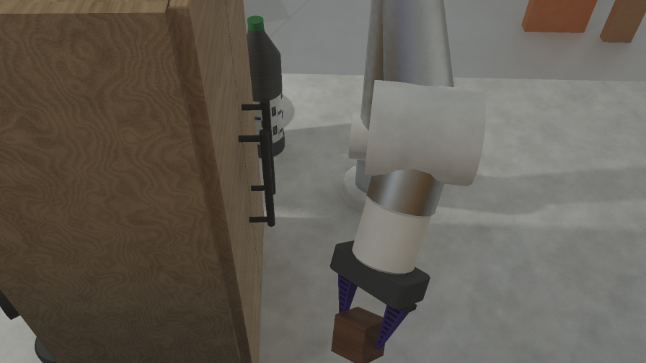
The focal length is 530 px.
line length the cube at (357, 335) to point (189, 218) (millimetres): 202
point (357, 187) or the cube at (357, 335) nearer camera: cube at (357, 335)
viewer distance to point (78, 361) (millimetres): 677
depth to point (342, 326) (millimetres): 542
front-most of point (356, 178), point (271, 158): point (271, 158)
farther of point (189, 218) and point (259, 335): point (259, 335)
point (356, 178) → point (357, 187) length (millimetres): 19
